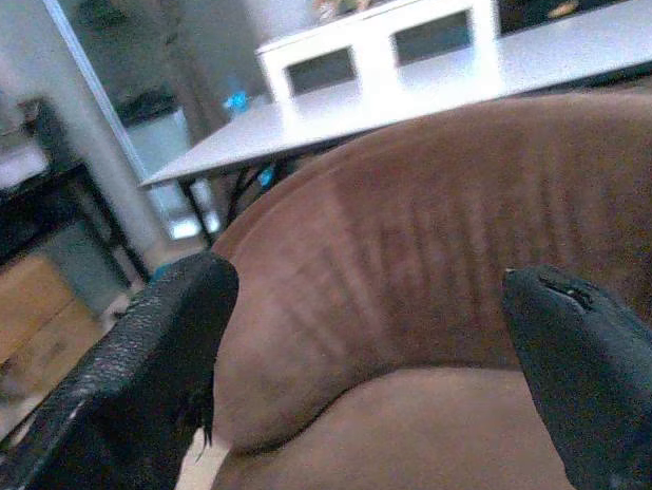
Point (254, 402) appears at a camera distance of 60 cm.
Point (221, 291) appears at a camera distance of 9 cm.
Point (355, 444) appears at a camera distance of 59 cm.
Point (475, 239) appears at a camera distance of 59 cm.
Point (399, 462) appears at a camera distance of 54 cm.
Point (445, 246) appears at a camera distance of 61 cm.
